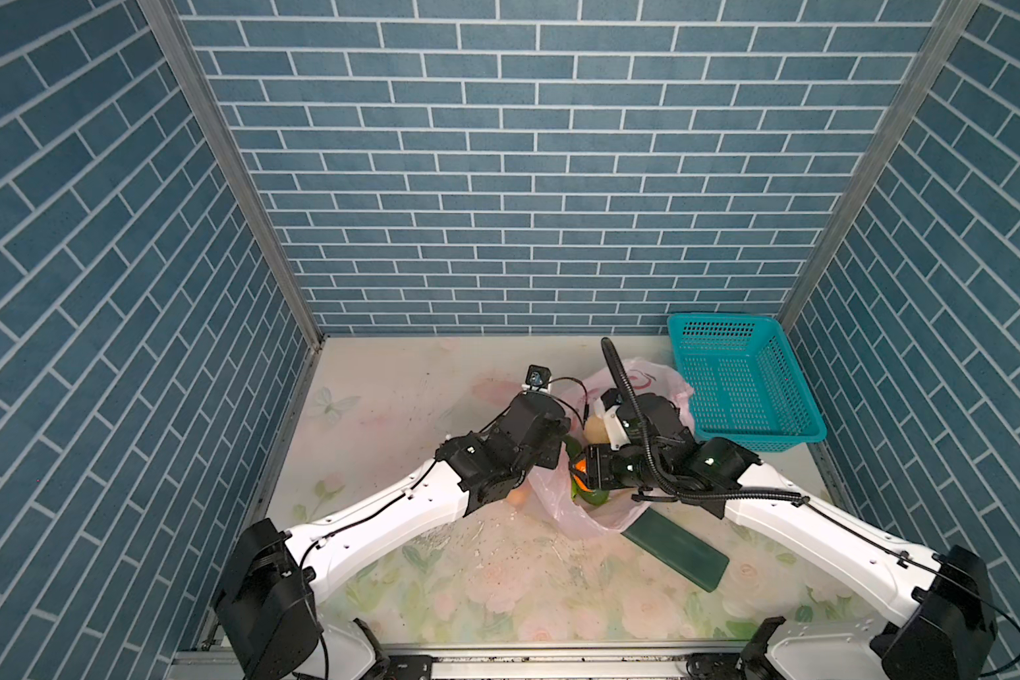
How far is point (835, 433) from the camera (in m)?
1.056
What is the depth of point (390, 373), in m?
1.174
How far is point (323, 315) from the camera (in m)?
1.240
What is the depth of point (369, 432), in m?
1.061
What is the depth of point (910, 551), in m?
0.445
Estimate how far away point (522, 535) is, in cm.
91.1
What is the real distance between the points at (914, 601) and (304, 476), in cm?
97.0
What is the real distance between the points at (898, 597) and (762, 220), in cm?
82.6
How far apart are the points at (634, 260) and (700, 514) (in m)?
0.565
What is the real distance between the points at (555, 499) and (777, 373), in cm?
66.5
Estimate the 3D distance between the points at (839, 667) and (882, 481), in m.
0.496
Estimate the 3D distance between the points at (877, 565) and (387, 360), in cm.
103.9
